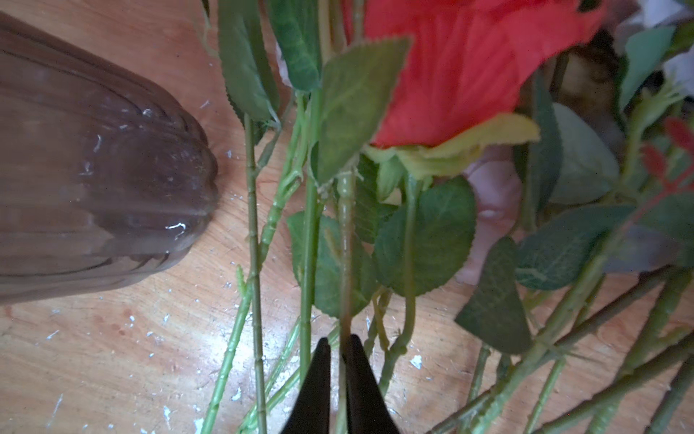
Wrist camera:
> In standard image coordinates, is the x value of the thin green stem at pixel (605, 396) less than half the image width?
no
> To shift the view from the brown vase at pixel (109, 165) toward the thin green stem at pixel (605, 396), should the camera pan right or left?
right
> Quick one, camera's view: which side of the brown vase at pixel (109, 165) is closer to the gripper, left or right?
right
